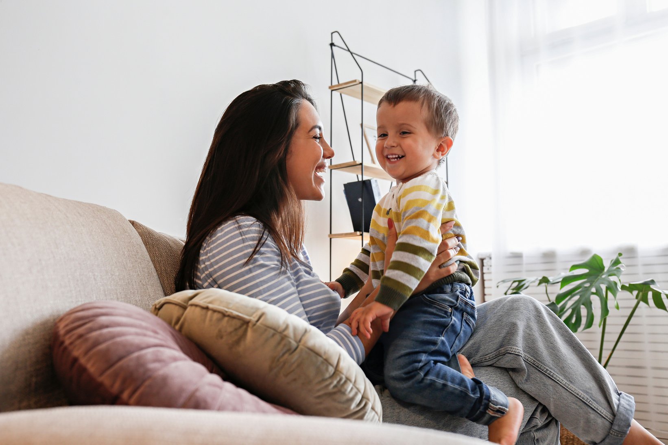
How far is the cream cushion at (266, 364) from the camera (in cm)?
75.6
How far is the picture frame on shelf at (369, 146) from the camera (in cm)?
309.6
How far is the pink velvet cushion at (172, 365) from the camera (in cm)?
59.0
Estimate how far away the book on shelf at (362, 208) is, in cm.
281.1
